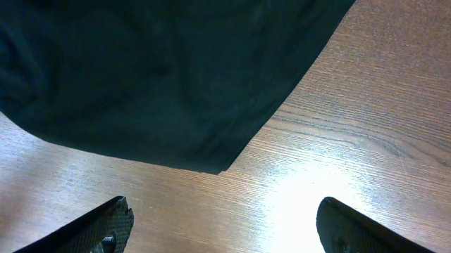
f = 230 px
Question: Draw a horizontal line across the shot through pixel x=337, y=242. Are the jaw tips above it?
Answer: yes

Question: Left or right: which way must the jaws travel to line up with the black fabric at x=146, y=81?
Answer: left

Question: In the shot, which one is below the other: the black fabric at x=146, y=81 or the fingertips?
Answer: the fingertips

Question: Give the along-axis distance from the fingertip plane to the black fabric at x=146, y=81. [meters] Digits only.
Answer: 0.160

